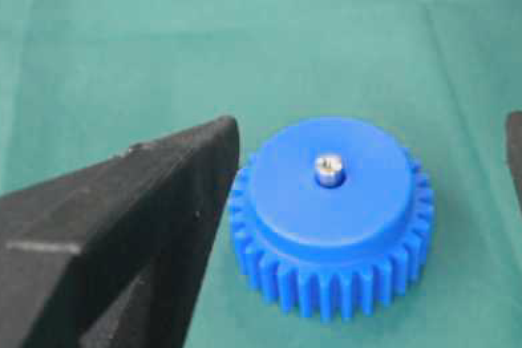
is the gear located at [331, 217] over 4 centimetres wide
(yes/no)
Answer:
yes
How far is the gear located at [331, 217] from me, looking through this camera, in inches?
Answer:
Looks like 14.2 inches.
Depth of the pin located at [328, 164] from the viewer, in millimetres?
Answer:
Around 376 millimetres.
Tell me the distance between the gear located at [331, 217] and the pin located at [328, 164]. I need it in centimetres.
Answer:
Looks like 2.6 centimetres.
